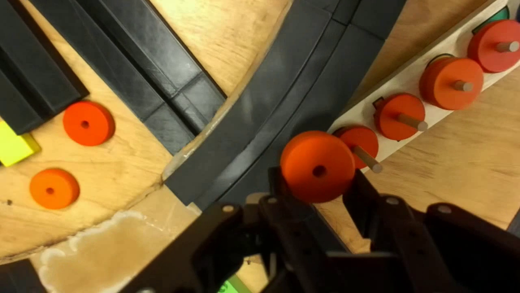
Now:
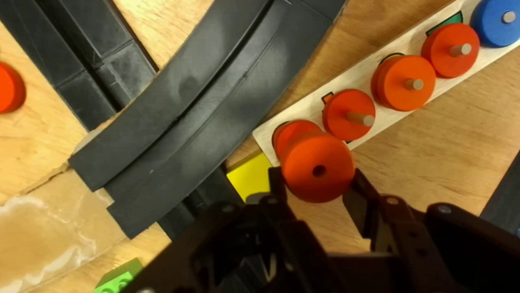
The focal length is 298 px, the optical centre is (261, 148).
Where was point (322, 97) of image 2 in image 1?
[373, 103]
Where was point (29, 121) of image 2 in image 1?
[120, 147]
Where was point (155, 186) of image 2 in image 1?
[236, 197]
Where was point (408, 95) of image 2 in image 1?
[457, 95]
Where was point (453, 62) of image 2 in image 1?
[501, 58]
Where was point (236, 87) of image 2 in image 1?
[300, 108]
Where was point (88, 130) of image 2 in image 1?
[171, 152]
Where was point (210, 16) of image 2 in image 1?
[273, 50]
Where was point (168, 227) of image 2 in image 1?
hidden
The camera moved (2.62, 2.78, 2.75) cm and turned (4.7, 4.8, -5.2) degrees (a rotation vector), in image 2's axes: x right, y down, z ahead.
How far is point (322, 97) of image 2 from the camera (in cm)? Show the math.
Match in image 1: (373, 103)
Lens distortion: small
Corrected for the turn = (373, 103) rotated by (-4.7, -4.8, 5.2) degrees = (347, 137)
Parallax in y = 137 − 97 = 40 px
Pixels from centre = 137 − 148 = -11 px
Depth = (focal length × move down − pixels from centre × move ahead) / parallax = (298 × 2.78 − (-11) × 2.75) / 40 = (828.44 − (-30.25)) / 40 = 858.69 / 40 = 21.5 cm
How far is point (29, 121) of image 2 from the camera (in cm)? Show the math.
Match in image 1: (120, 147)
Lens distortion: small
Corrected for the turn = (120, 147) rotated by (-4.7, -4.8, 5.2) degrees = (87, 157)
Parallax in x = 87 − 29 = 58 px
Pixels from centre = 87 − 261 = -174 px
Depth = (focal length × move right − pixels from centre × move ahead) / parallax = (298 × 2.62 − (-174) × 2.75) / 58 = (780.76 − (-478.5)) / 58 = 1259.26 / 58 = 21.7 cm
